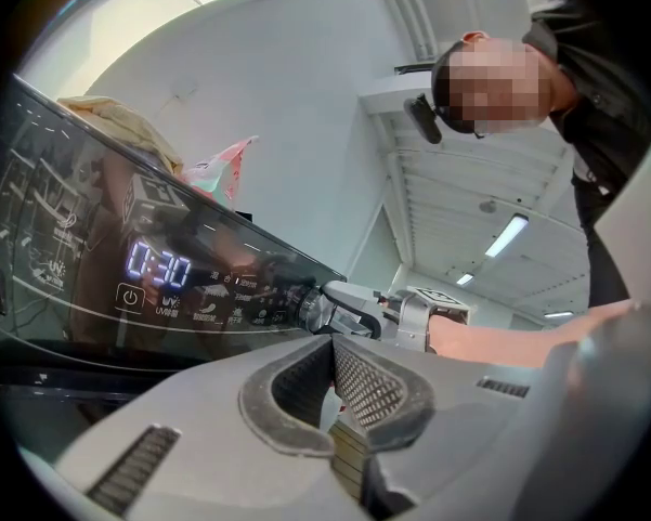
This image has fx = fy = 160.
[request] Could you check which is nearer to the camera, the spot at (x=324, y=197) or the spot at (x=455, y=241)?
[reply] The spot at (x=324, y=197) is the nearer one.
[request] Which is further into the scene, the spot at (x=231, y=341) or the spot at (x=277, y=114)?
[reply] The spot at (x=277, y=114) is more distant.
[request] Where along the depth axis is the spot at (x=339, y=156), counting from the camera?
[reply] It's roughly 119.3 centimetres from the lens.
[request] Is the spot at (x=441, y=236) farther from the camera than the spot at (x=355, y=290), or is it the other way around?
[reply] The more distant is the spot at (x=441, y=236).
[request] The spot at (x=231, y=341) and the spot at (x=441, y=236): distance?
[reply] It comes to 377.4 centimetres.
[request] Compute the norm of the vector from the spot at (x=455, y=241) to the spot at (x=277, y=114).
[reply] That's roughly 357.0 centimetres.
